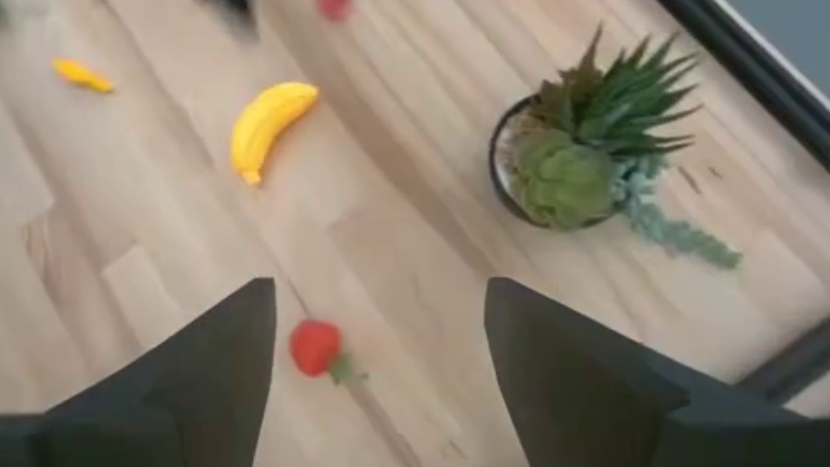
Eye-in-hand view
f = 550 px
[request] With the origin at the potted plant and x increasing to the right in the image, is the banana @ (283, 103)'s x coordinate positive or negative?
[reply] Negative
[request] If the banana had to be moved to sit on the centre marker, should it go left or right?
[reply] Right
[request] Hand placement for shoving the potted plant away from the gripper: left or right side of it, from the camera's view?
[reply] Left
